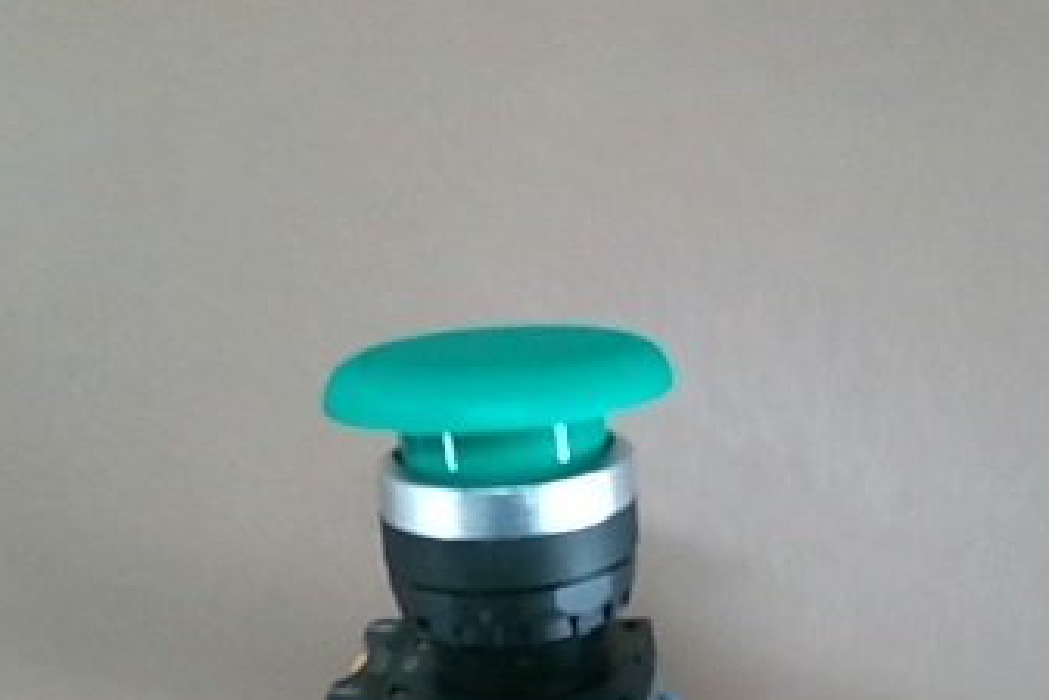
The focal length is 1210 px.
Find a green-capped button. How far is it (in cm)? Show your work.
Location: (502, 406)
Edges: (325, 404), (639, 404)
Apparent size = 639 - 325 = 314 px
True size ~ 3.3 cm
Distance = focal length * true size / apparent size = 1210 * 3.3 / 314 = 12.7 cm
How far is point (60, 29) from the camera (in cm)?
30.6
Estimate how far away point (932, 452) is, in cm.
28.6
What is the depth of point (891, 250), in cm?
28.9
